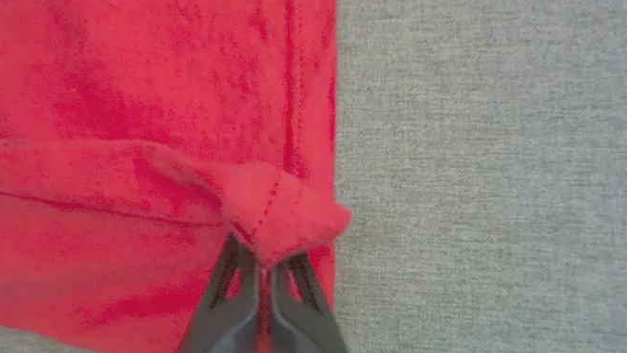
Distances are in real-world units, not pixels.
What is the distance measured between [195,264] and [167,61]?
7.0 centimetres

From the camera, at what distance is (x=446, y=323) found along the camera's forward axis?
141 mm

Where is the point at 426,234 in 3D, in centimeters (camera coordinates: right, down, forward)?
(3.4, 1.8, 14.6)

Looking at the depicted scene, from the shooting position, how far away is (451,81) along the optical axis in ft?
0.51

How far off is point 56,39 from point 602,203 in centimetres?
18.8

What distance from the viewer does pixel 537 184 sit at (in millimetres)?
148

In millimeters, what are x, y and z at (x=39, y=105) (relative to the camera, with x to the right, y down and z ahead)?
(-98, -26, 157)

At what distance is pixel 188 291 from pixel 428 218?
7.6 cm

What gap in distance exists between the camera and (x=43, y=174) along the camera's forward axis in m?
0.14

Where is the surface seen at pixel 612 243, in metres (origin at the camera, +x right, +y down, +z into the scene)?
(0.084, 0.019, 0.144)

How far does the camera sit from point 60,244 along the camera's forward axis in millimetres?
144

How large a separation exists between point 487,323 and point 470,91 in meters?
0.07

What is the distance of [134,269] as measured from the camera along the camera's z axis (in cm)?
14.1

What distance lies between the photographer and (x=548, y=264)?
143mm

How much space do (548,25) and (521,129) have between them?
36 millimetres

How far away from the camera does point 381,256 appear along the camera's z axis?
0.477 feet

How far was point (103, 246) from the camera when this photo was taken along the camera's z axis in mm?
143

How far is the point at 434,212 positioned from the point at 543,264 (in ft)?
0.11
